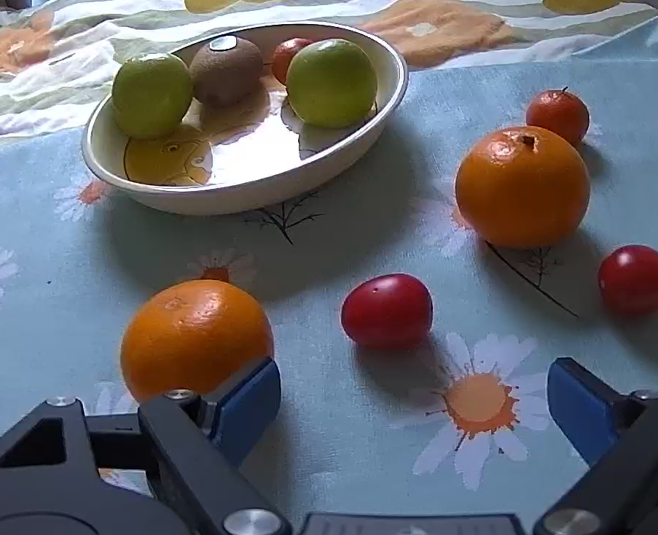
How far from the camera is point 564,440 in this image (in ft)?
0.575

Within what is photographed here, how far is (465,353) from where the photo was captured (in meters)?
0.209

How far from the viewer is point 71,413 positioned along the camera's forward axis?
0.291 feet

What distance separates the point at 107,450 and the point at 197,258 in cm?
18.4

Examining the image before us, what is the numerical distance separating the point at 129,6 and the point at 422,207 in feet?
3.568

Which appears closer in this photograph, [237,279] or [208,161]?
[237,279]

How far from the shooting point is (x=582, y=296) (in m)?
0.217

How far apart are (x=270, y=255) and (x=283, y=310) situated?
3.6cm

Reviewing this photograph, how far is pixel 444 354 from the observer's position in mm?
210

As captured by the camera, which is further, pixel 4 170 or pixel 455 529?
pixel 4 170

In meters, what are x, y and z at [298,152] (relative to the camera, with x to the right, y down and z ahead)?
(-0.018, -0.065, 0.304)

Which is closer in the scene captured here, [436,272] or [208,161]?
[436,272]

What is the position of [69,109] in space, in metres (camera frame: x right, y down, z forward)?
(-0.450, -0.257, 0.823)

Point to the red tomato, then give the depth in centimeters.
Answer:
(388, 311), 20.3 centimeters

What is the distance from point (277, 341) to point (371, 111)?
0.157 metres

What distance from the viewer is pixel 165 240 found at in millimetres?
279

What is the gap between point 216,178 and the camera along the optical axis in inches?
11.74

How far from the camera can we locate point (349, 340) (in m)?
0.222
